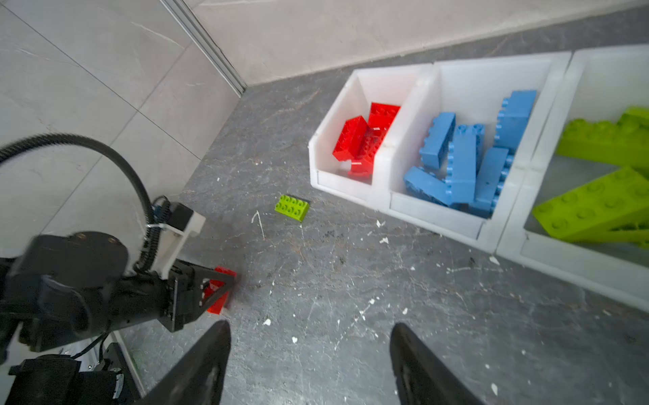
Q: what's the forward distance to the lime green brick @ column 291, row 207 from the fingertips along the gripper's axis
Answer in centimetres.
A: Looks like 28.5 cm.
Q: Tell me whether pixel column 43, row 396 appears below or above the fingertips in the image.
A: In the image, pixel column 43, row 396 is below the fingertips.
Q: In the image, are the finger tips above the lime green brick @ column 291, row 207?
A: No.
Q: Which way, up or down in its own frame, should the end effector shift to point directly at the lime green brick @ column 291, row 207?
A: Shift down.
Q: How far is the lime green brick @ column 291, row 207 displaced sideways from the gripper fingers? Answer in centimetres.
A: It's 2.9 cm left.
